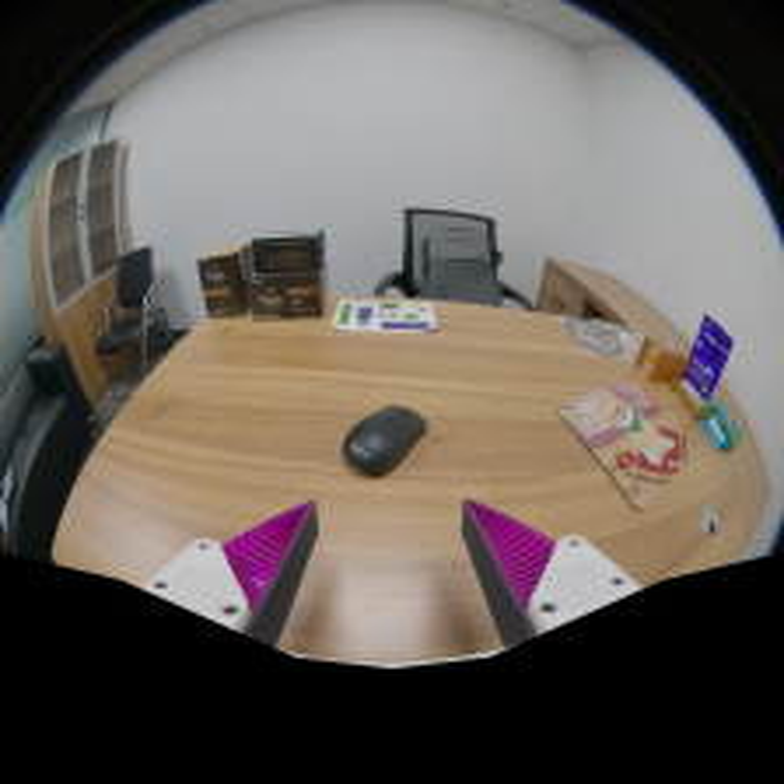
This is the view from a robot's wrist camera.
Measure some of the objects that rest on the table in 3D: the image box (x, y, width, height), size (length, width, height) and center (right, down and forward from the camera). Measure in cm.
- black computer mouse: [343, 406, 84, 70], [9.2, 5.2, 3.3], [-0.6, 5.4, 32.8] cm

